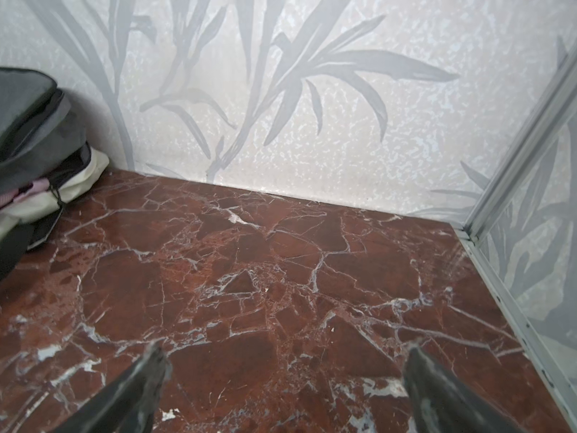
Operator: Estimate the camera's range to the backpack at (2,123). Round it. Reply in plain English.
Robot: About 36 cm from the camera.
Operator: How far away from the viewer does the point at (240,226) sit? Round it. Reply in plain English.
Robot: Somewhere near 45 cm.
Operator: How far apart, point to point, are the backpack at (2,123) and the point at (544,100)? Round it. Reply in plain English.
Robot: I'd say 86 cm.
